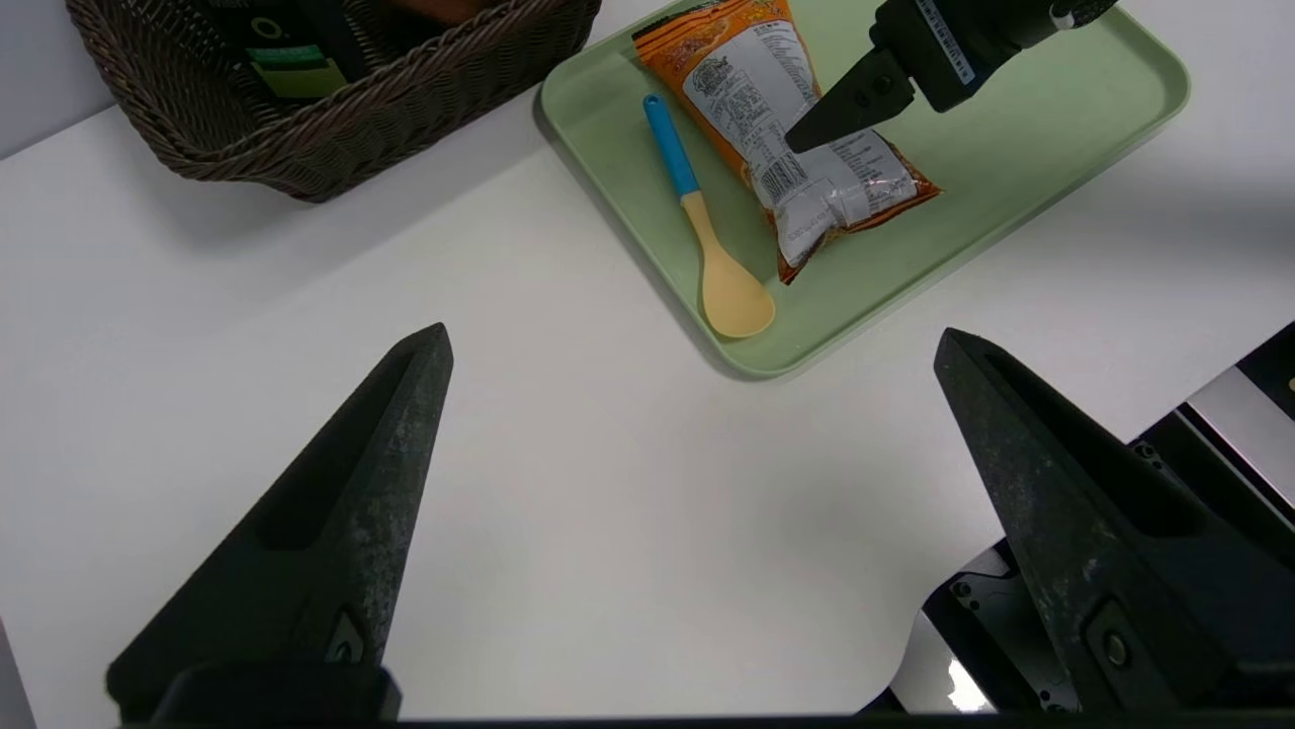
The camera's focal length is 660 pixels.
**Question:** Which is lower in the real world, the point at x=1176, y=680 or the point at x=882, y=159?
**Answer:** The point at x=882, y=159.

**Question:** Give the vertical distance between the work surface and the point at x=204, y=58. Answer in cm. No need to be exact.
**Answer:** 3 centimeters.

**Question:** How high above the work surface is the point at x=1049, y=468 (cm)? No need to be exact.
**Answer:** 29 centimeters.

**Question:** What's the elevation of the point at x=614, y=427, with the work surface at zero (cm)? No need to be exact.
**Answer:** 0 centimeters.

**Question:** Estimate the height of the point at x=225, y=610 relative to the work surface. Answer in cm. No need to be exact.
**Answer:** 31 centimeters.

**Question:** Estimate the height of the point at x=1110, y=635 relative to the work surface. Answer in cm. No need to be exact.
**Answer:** 29 centimeters.

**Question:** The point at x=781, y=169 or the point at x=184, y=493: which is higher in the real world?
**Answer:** The point at x=781, y=169.

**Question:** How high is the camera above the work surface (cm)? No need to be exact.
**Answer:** 38 centimeters.

